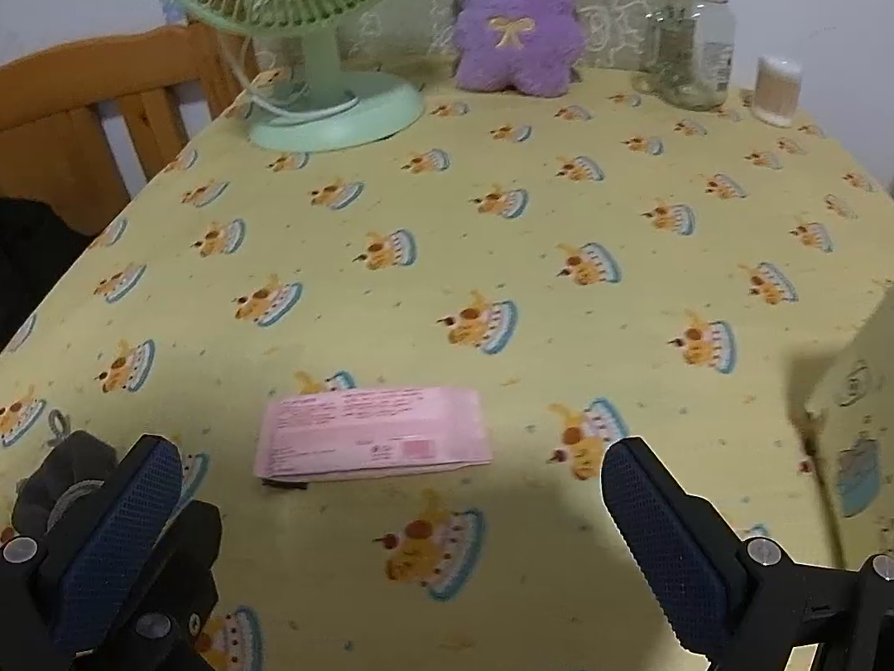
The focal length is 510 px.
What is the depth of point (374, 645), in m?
0.141
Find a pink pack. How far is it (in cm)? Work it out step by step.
Pixel: (375, 444)
Endpoints: (258, 440), (484, 423)
Span in pixels = √((484 − 258)² + (440 − 423)²) = 227 px
Physical span ≈ 9.3 cm
Distance from the camera = focal length × physical span / span in pixels = 510 × 9.3 / 227 = 20.9 cm
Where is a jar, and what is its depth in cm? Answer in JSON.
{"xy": [698, 45], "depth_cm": 39.5}
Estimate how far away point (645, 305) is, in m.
0.244
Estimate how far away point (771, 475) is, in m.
0.160
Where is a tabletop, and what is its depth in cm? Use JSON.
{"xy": [559, 188], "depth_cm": 33.6}
